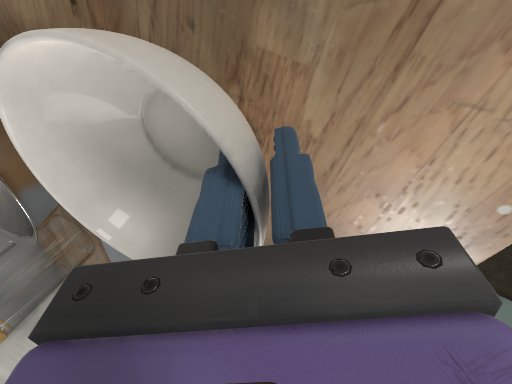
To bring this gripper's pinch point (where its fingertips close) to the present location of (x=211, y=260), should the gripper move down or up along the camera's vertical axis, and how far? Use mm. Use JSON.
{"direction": "down", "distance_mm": 37}

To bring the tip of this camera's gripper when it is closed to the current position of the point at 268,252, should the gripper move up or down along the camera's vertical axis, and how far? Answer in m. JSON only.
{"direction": "down", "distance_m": 0.035}

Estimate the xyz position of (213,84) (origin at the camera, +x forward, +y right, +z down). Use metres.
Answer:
(0.116, -0.017, -0.044)

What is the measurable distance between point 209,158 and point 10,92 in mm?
106

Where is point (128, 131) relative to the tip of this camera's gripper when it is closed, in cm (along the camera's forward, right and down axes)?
(4.1, -9.0, -2.1)

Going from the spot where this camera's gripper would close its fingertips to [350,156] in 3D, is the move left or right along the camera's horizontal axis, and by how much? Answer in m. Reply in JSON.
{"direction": "right", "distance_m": 0.061}

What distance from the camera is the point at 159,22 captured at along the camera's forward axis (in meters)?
0.19

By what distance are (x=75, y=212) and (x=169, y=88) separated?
14.3 centimetres

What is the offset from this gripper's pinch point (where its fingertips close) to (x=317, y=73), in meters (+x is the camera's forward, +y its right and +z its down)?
(0.015, 0.033, -0.050)

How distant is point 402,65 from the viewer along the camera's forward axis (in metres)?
0.15

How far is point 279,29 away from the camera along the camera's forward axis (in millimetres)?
161

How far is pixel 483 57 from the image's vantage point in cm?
13.3

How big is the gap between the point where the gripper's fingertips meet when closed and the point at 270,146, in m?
0.06

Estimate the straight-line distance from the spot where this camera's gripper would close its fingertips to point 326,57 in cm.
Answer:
6.7

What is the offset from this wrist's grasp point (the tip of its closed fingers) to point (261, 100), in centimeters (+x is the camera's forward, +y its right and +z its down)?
(4.1, 0.0, -4.2)

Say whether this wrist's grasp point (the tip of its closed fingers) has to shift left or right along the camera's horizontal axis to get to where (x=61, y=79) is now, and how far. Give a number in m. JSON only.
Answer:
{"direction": "left", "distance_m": 0.105}

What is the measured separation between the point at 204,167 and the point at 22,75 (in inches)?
4.18

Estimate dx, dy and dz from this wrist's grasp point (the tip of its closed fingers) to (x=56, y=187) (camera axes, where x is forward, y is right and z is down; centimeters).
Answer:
(2.9, -13.1, 1.7)

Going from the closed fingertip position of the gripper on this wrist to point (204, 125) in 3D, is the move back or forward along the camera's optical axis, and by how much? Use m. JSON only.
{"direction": "back", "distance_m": 0.057}

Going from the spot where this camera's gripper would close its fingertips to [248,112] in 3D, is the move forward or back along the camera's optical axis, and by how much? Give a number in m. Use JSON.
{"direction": "forward", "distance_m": 0.051}
